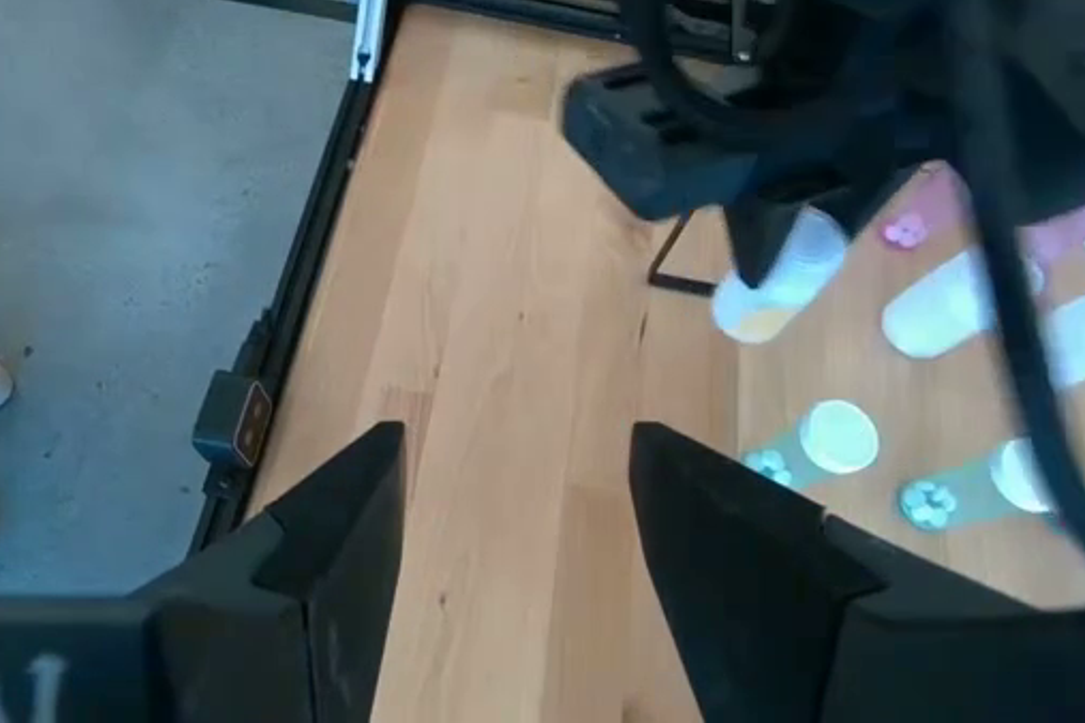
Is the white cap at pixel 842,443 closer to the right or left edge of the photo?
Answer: Right.
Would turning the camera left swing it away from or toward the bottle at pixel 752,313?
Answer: Away from.
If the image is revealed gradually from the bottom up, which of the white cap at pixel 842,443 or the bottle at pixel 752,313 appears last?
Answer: The bottle.
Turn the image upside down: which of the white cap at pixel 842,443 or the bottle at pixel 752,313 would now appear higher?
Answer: The white cap.
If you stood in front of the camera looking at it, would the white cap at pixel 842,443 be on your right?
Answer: No.
